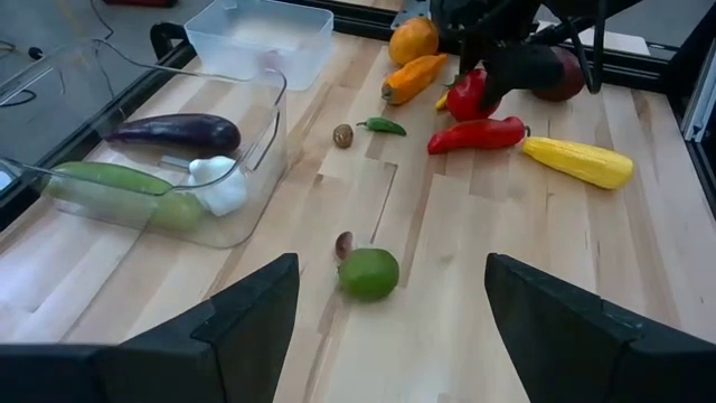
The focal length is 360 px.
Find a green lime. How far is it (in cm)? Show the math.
Location: (367, 272)
Endpoints: (338, 274), (398, 274)
Apparent span = 398 - 338 = 60 px
Physical span: about 5.3 cm
Distance from the camera = focal length * physical span / apparent span = 360 * 5.3 / 60 = 31.8 cm
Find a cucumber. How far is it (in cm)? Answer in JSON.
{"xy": [106, 178], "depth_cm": 35.0}
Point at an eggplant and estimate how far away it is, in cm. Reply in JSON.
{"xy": [173, 132], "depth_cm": 41.0}
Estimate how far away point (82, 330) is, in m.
0.305
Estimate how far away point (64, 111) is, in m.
0.406
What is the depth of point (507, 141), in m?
0.449
